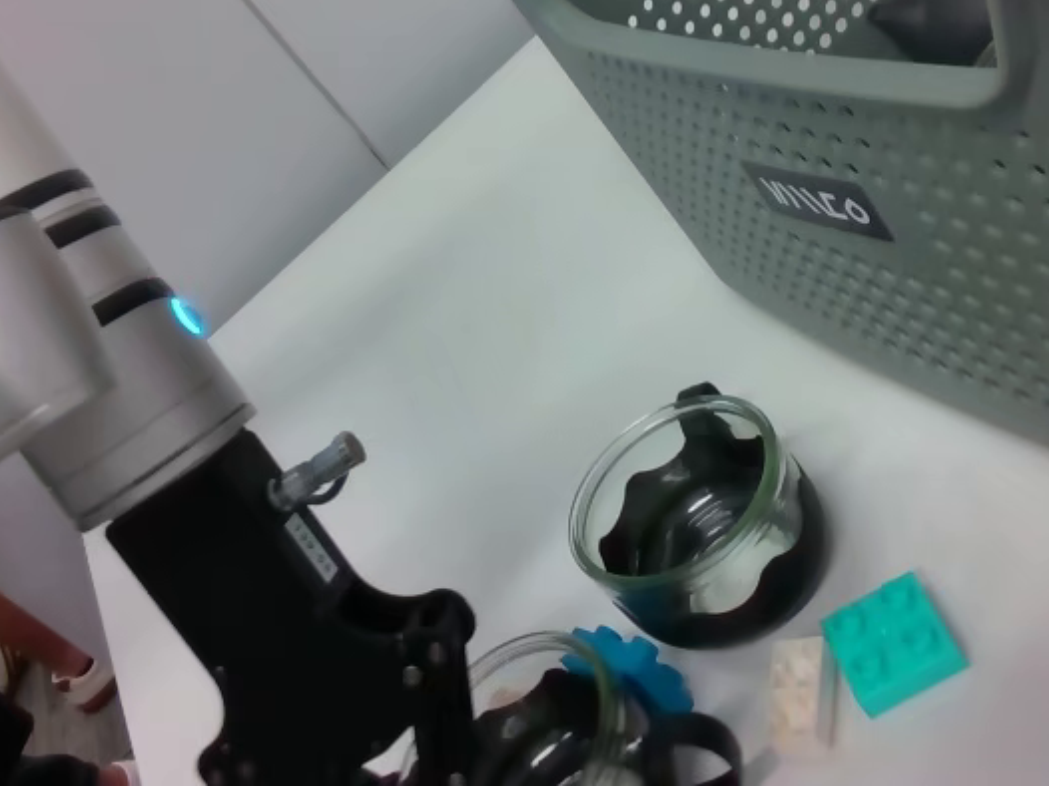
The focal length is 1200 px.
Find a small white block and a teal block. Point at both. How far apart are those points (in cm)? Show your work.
Small white block: at (802, 671), depth ≈ 35.5 cm
Teal block: at (892, 645), depth ≈ 34.3 cm
Gap across the image ≈ 2.5 cm
Depth gap = 35.5 - 34.3 = 1.2 cm
Straight-line distance = sqrt(gap across the image^2 + depth gap^2) = sqrt(2.5^2 + 1.2^2) = 2.8 cm
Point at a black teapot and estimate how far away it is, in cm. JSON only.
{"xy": [936, 18], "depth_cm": 48.8}
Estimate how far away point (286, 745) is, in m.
0.321
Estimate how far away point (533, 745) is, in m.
0.358
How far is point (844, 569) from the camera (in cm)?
38.2
